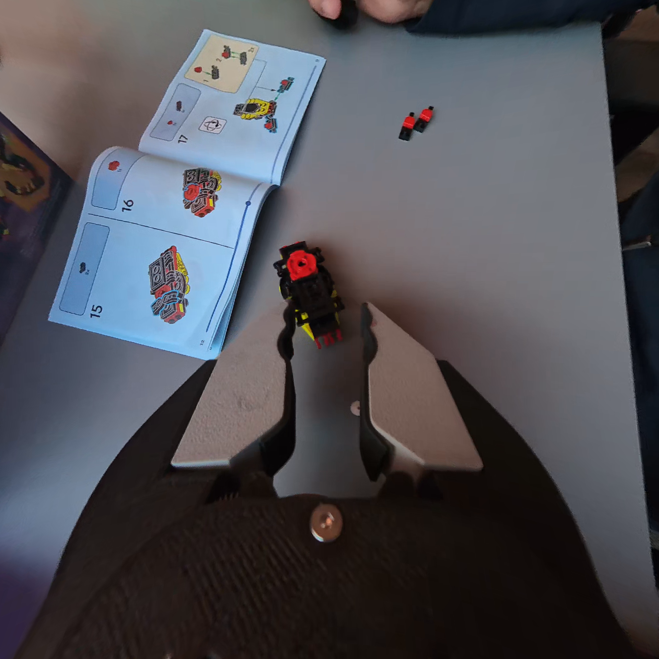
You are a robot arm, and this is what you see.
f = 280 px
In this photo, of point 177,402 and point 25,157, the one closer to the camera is point 177,402.
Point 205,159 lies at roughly 194 mm from the camera.
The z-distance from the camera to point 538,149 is 217 mm.
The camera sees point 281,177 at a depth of 197 mm.
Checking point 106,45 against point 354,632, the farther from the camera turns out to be point 106,45.
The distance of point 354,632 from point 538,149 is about 302 mm.
